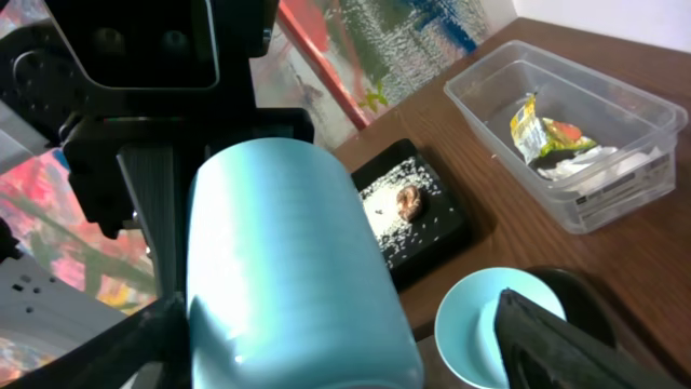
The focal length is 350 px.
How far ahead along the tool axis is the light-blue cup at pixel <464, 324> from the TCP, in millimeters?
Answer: around 212 millimeters
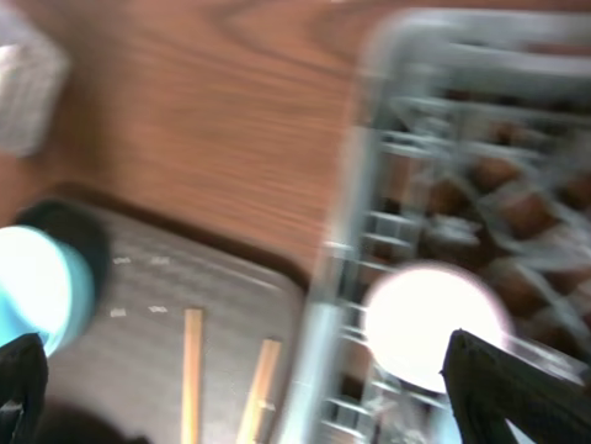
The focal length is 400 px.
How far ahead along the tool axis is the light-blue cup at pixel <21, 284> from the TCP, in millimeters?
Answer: around 240 millimeters
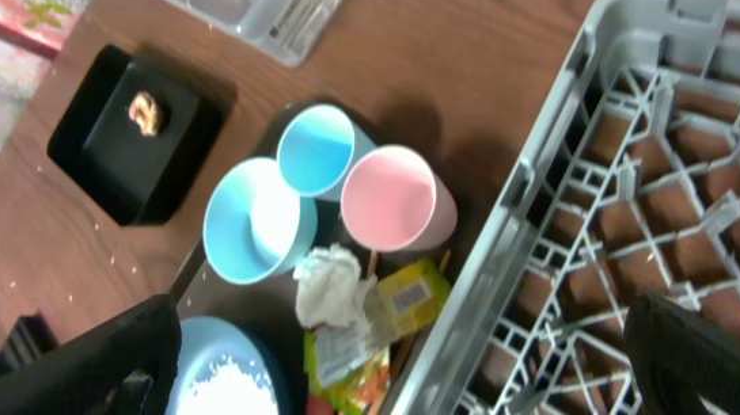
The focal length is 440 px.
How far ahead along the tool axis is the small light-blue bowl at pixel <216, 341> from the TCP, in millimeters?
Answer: around 253 millimeters
